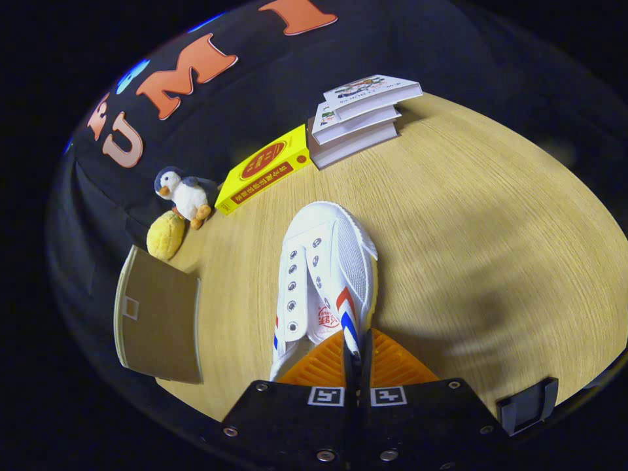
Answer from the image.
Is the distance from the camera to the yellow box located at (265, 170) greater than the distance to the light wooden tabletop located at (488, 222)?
Yes.

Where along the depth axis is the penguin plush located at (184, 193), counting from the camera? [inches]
20.5 inches, roughly.

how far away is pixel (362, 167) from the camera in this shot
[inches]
Pixel (362, 167) sits about 12.4 inches away.

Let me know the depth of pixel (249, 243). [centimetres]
36.2 centimetres, roughly.

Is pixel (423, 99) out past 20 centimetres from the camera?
Yes.

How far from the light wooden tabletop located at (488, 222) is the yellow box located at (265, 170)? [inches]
That's roughly 15.8 inches.

